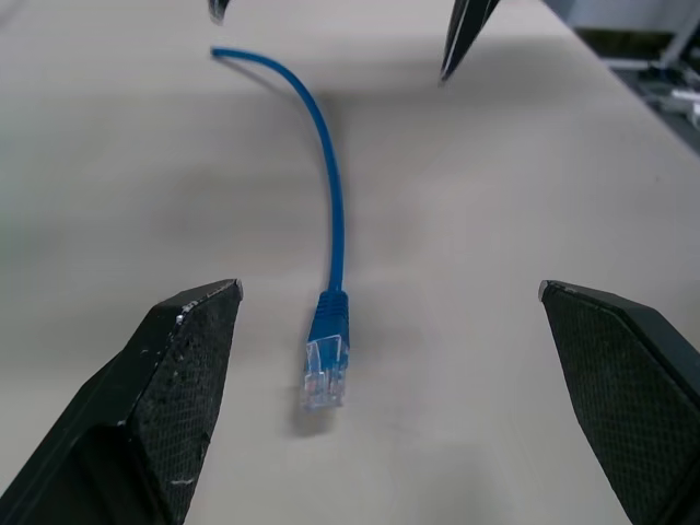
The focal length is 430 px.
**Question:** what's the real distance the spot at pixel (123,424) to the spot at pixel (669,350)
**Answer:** Roughly 79mm

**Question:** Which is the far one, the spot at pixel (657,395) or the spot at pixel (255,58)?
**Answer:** The spot at pixel (255,58)

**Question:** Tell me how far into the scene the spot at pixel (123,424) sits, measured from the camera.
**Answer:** Roughly 55mm

